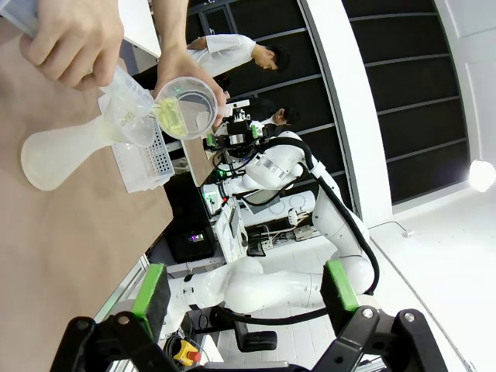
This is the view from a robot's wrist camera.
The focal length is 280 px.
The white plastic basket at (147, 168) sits 71.4 centimetres from the camera.
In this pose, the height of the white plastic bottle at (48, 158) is 15.6 centimetres.
